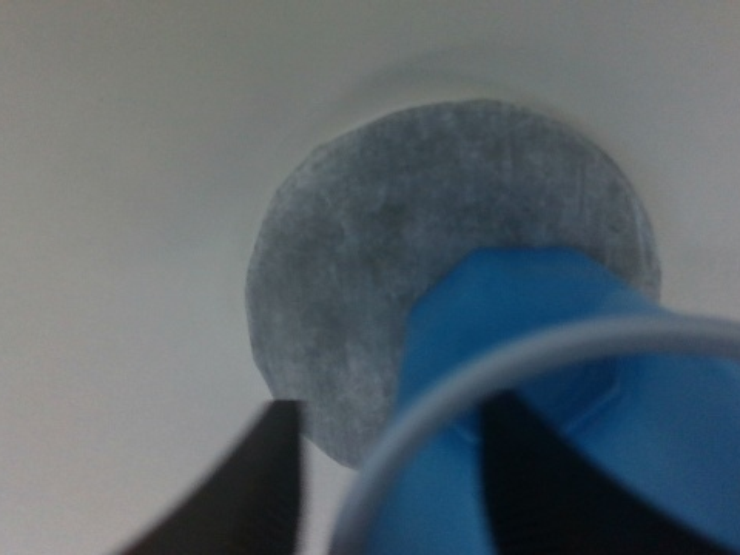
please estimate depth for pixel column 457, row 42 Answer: 130 mm
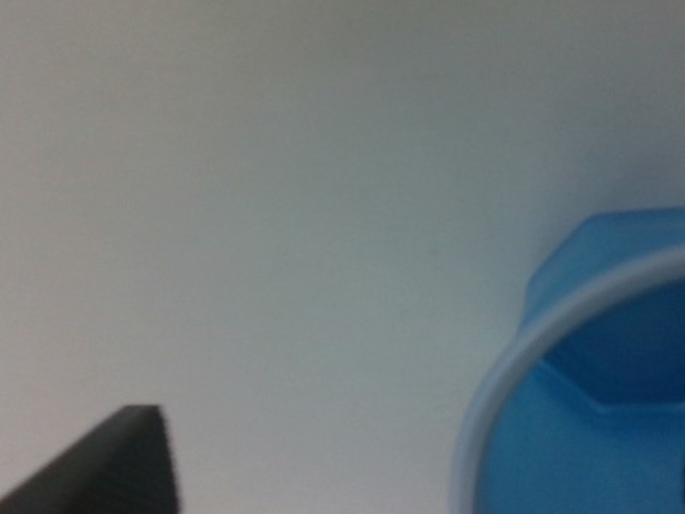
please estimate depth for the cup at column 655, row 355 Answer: 163 mm
